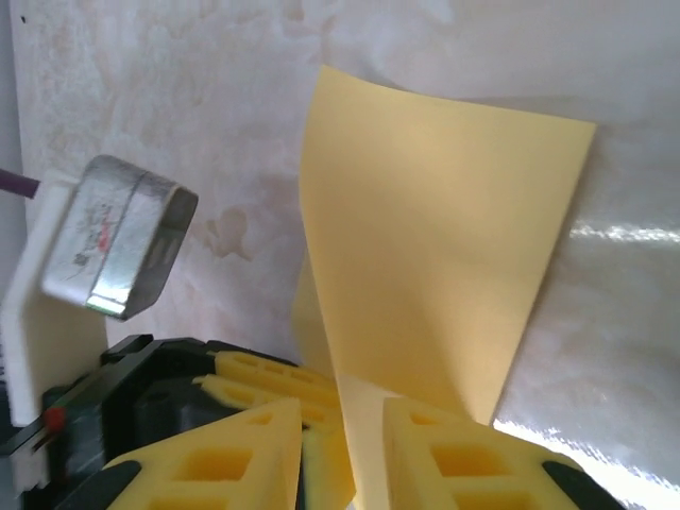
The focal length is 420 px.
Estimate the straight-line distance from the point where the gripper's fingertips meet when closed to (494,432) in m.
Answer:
0.034

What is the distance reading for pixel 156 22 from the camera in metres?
0.255

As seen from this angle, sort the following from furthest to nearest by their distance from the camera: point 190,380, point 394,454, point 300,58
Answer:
point 300,58, point 190,380, point 394,454

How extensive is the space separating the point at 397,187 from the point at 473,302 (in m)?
0.046

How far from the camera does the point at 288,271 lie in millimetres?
189

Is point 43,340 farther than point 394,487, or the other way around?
point 43,340

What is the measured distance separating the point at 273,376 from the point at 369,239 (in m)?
0.062

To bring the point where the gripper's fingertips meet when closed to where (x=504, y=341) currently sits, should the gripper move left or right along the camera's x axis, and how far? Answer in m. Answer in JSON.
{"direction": "right", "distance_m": 0.048}

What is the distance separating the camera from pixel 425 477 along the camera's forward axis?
0.059 meters

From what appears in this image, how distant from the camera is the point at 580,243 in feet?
0.353

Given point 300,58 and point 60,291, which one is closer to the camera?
point 60,291

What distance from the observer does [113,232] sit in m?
0.106

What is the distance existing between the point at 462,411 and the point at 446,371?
0.044 feet

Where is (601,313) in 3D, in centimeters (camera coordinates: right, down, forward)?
(6.7, 1.4, 10.6)

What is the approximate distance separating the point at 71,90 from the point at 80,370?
1.155 ft

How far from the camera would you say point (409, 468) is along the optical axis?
63 mm

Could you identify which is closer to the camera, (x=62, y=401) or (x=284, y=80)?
(x=62, y=401)

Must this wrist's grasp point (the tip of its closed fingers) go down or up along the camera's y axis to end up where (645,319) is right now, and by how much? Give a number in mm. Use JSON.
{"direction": "up", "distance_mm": 21}

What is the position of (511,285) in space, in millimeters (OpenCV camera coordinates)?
(50, 7, 121)

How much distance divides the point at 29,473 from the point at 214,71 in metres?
0.191

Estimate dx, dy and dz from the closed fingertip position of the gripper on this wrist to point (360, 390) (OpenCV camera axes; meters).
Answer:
(0.007, 0.014, 0.064)

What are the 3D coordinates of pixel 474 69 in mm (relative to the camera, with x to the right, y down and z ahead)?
(40, -56, 123)

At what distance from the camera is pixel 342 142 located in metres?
0.159

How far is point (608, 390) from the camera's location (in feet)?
0.348

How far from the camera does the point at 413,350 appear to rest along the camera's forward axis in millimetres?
147

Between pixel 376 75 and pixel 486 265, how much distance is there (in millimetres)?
76

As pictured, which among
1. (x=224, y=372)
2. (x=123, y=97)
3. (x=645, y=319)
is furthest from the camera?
(x=123, y=97)
